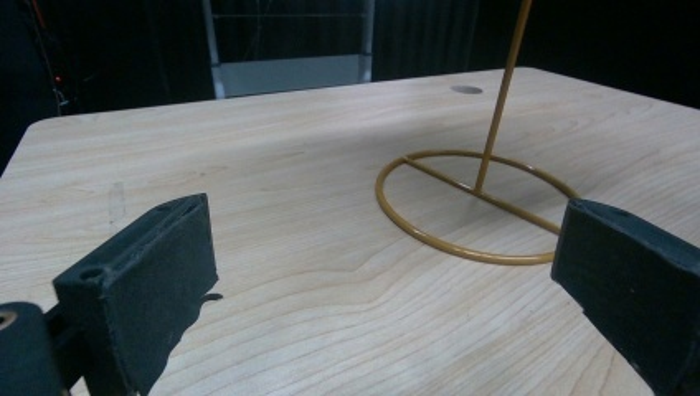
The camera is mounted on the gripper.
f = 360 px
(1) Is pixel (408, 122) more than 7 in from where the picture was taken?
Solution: Yep
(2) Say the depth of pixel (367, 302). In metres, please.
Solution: Approximately 0.187 m
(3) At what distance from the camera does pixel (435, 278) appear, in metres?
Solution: Approximately 0.205 m
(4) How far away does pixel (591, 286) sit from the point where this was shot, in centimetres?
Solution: Approximately 8.0 cm
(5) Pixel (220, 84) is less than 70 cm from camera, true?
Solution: Nope
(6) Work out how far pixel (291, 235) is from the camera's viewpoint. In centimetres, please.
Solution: Approximately 23.3 cm
